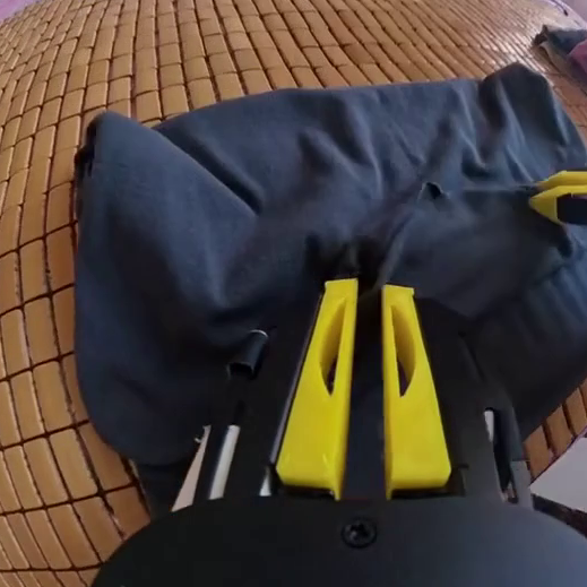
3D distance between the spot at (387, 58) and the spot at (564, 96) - 36.2 cm
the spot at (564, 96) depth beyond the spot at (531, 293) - 13.8 cm
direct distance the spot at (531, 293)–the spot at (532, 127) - 23.5 cm
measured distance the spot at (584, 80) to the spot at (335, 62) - 53.6 cm
